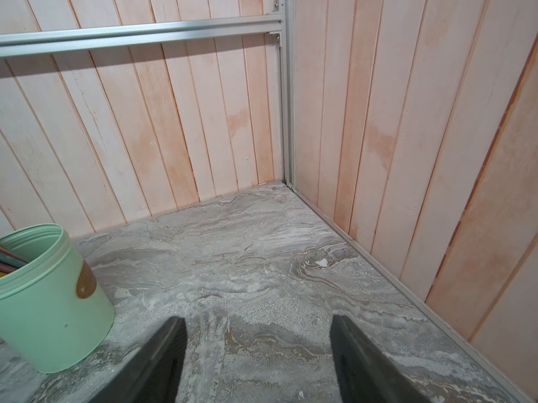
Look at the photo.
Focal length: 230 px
Question: Relative to my gripper, is the pale green cup on the left or the right?
Answer: left

Question: What is the forward (approach-axis) distance from the jaw tips to the pale green cup? Roughly is fine. Say it as you would aloud.
Answer: five inches

